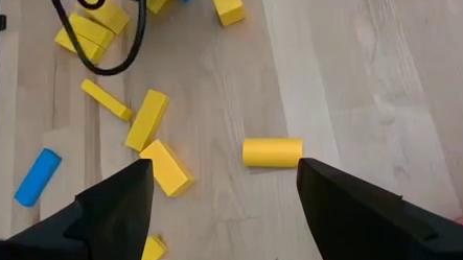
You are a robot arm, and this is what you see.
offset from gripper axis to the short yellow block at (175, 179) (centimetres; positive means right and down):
[-3, 14]
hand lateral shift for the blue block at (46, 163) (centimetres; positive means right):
-21
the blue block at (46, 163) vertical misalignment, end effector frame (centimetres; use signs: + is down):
16
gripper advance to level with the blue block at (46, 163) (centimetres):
29
